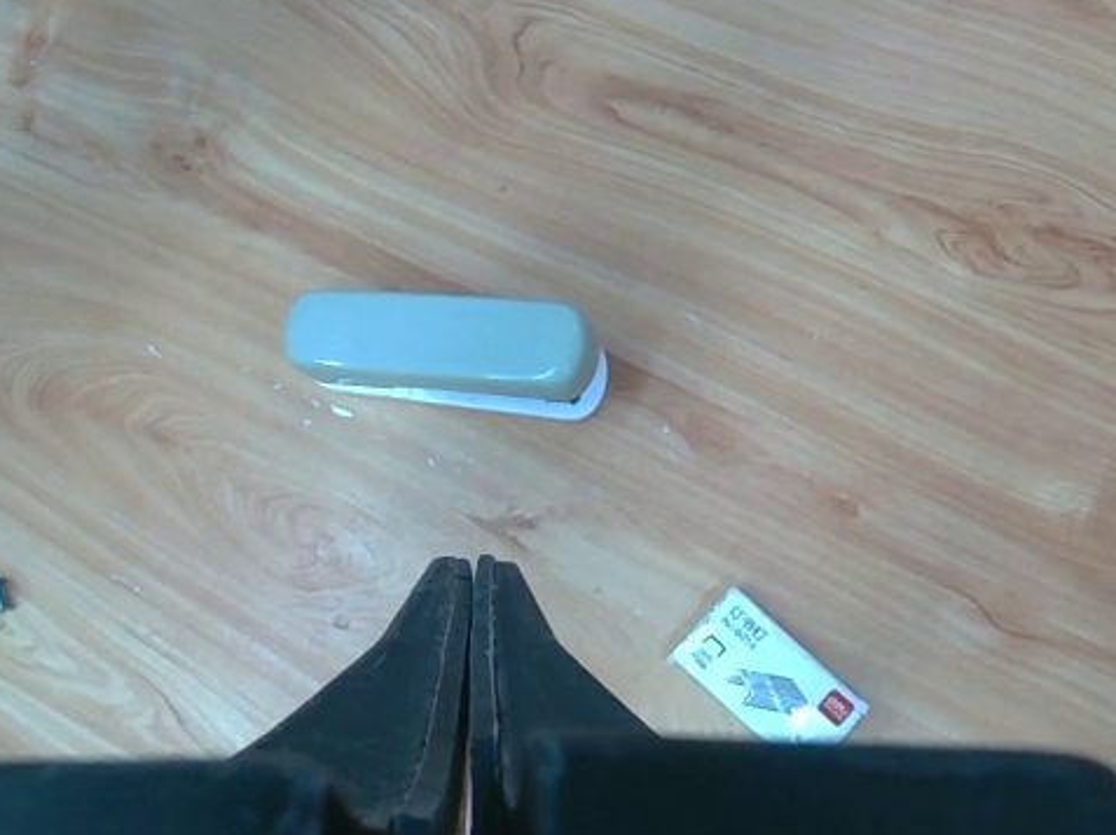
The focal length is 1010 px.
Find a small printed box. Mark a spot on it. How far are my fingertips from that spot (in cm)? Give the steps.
Where the fingertips would meet: pixel (429, 586), depth ≈ 14.9 cm
Small printed box: pixel (745, 658), depth ≈ 31.0 cm
Ahead = object depth − fingertip depth = 31.0 − 14.9 = 16.1 cm
Right of the fingertips ≈ 9.1 cm
Down from the fingertips ≈ 4.2 cm
Straight-line distance = √(ahead² + right² + down²) = √(16.1² + 9.1² + 4.2²) = 19.0 cm
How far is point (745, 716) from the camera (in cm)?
30.8
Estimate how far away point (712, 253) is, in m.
0.35
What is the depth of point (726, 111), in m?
0.36
